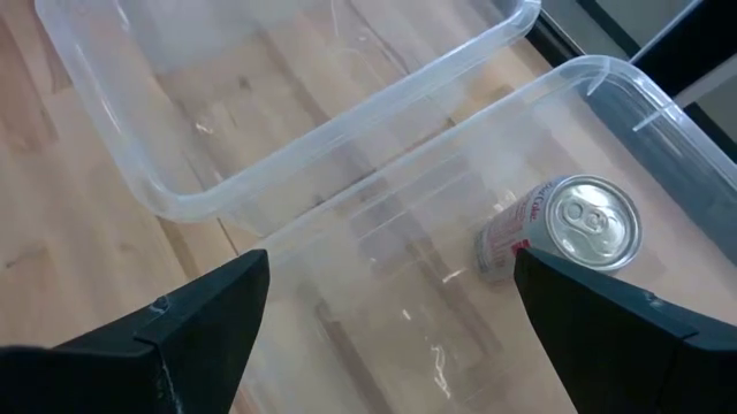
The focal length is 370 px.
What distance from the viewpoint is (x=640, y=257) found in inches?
12.95

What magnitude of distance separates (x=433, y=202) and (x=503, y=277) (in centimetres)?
9.2

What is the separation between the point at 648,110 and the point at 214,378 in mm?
241

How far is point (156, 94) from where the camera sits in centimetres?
36.2

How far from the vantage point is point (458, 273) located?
12.60 inches

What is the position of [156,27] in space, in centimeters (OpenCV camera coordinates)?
(-21.9, -18.6, 38.5)

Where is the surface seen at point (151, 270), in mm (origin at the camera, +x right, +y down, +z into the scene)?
(-182, 54, 313)

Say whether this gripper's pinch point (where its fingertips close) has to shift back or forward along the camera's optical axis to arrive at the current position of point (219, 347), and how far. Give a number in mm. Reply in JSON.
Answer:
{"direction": "back", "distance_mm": 31}

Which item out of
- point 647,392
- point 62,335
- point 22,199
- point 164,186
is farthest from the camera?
point 22,199

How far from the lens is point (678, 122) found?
195mm

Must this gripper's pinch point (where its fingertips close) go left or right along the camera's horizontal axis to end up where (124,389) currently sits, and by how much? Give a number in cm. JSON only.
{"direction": "left", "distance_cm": 4.5}

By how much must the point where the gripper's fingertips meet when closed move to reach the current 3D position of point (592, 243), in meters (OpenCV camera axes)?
(0.112, 0.002, 0.094)

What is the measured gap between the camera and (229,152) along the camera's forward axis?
0.347 metres

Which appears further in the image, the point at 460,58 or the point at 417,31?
the point at 417,31

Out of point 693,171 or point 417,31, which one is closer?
point 693,171

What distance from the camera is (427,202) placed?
338 millimetres

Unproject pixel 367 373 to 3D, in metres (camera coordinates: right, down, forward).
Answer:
(0.001, 0.132, 0.295)

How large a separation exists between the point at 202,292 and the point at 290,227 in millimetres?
253

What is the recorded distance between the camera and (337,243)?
0.325 metres

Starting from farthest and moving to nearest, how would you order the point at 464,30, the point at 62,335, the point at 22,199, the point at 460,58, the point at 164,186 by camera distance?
1. the point at 464,30
2. the point at 22,199
3. the point at 62,335
4. the point at 460,58
5. the point at 164,186

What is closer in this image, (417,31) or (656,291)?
(656,291)

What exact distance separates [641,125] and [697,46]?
2.544 feet

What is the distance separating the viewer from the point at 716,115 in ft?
4.480

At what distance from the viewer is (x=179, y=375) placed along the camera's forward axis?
64mm

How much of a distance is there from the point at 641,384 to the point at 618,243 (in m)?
0.164

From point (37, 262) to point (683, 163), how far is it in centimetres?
46.8

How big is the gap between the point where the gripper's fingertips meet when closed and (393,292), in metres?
0.212
